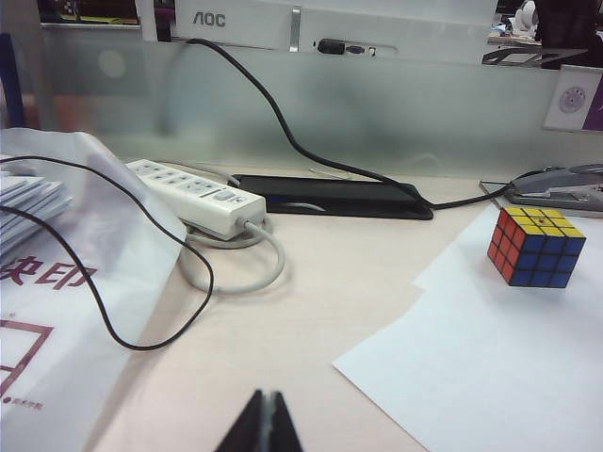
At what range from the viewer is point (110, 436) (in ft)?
0.822

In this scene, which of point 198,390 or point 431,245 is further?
point 431,245

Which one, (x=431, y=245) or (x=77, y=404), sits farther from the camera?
(x=431, y=245)

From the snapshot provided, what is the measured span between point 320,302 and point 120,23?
0.687 m

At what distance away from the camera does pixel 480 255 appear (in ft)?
1.504

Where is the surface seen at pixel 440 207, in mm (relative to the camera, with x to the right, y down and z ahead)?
(170, -25, 555)

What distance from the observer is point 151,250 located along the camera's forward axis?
0.357m

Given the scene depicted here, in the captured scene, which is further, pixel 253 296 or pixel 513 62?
pixel 513 62

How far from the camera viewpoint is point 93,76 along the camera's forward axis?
565mm

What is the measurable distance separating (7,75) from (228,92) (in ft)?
0.831

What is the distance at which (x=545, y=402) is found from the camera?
29.4cm

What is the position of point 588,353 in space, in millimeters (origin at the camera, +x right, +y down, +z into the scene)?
(221, 100, 339)

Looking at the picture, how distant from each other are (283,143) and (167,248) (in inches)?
12.44

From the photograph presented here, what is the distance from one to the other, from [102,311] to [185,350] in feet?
0.228

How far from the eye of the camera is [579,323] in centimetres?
37.1

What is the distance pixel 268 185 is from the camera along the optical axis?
0.564m

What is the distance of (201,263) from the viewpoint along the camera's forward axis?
0.409 m
